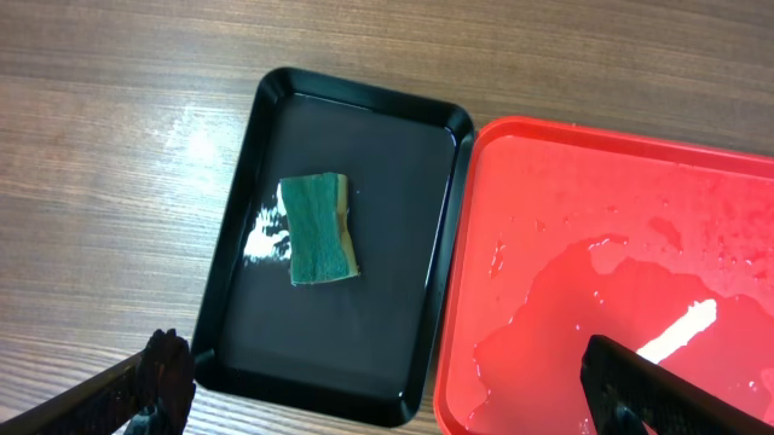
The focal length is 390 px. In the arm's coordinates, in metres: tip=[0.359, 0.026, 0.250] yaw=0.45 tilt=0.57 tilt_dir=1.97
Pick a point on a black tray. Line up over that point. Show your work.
Black tray: pixel (318, 348)
Where the gripper would land: (377, 287)
Offset right in the picture ≈ -0.050 m
Offset up in the picture ≈ -0.053 m
Picture right, in the arm's axes = (cos(yaw), sin(yaw)) = (cos(0.45), sin(0.45)) = (0.900, 0.435)
Picture up, in the arm's axes = (-sin(yaw), cos(yaw)) = (-0.435, 0.900)
Move = offset right · picture right + offset up · picture up = -0.050 · (0.900, 0.435) + (-0.053) · (-0.435, 0.900) = (-0.022, -0.069) m
Target = tip + move = (0.359, 0.026) + (-0.022, -0.069) = (0.337, -0.043) m
Distance to move = √((-0.022)² + (-0.069)²) = 0.072 m
Already lined up (within 0.02 m)? 0.072 ≥ 0.02, so no
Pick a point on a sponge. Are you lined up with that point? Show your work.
Sponge: pixel (323, 264)
Where the gripper would land: (377, 287)
Offset right in the picture ≈ -0.045 m
Offset up in the picture ≈ 0.020 m
Picture right, in the arm's axes = (cos(yaw), sin(yaw)) = (cos(0.45), sin(0.45)) = (0.900, 0.435)
Picture up, in the arm's axes = (-sin(yaw), cos(yaw)) = (-0.435, 0.900)
Move = offset right · picture right + offset up · picture up = -0.045 · (0.900, 0.435) + 0.020 · (-0.435, 0.900) = (-0.049, -0.002) m
Target = tip + move = (0.359, 0.026) + (-0.049, -0.002) = (0.310, 0.024) m
Distance to move = √((-0.049)² + (-0.002)²) = 0.049 m
Lined up (within 0.02 m)? 0.049 ≥ 0.02, so no
